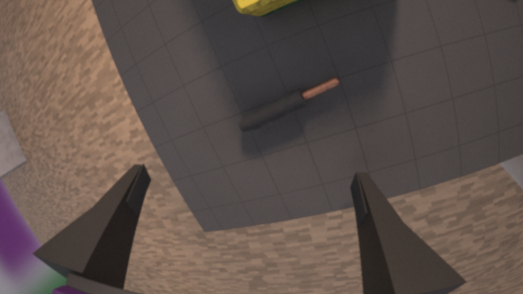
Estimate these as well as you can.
Horizontal alignment with the spot at pixel <455, 50> requires moving which way, left or right? Tell me briefly.
Going by the photo, right.

Find the left/right offset of the spot at pixel <517, 91> relative to the tips of the gripper. Tell me briefly.
My estimate is 14 cm to the right.

How much further along its pointing direction must the tool tip go to reach the level of the spot at pixel <517, 91>? Tell me briefly.
That'd be 1 cm.

How deep is the spot at pixel <455, 50> relative to the fingertips, in the gripper's pointing direction? Tell me briefly.
Approx. 2 cm.

